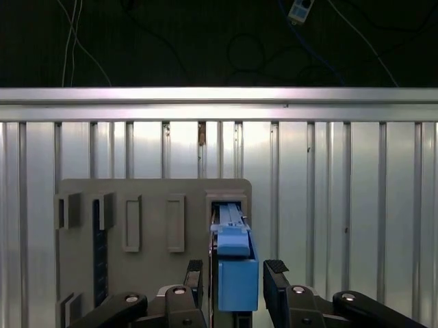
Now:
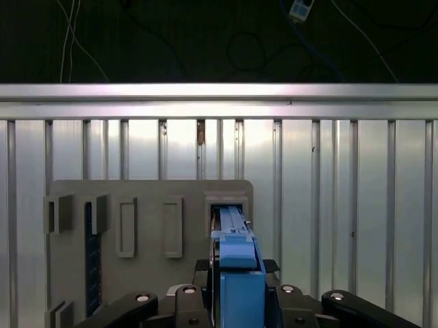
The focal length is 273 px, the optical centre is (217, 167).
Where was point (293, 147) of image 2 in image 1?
[289, 148]
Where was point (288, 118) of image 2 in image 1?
[285, 120]
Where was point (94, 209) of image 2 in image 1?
[101, 206]
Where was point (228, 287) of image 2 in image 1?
[225, 273]
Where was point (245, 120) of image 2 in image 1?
[244, 122]
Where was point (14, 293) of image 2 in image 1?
[25, 286]
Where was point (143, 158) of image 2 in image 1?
[147, 158]
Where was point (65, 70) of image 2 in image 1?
[67, 71]
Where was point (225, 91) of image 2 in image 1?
[225, 94]
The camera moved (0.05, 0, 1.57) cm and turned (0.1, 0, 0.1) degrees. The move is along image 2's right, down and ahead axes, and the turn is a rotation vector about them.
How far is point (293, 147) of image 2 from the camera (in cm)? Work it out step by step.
Same point in image 1: (289, 148)
Lens distortion: small
Without the rotation = (289, 148) rotated by (-0.1, 0, -0.1) degrees = (289, 148)
Parallax in x = 289 - 293 = -4 px, too small to triangulate
Estimated depth ~ 28.5 cm
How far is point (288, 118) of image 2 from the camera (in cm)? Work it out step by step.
Same point in image 1: (285, 120)
Lens distortion: small
Without the rotation = (285, 120) rotated by (-0.1, 0, -0.1) degrees = (285, 120)
Parallax in x = 285 - 288 = -3 px, too small to triangulate
Estimated depth ~ 28.6 cm
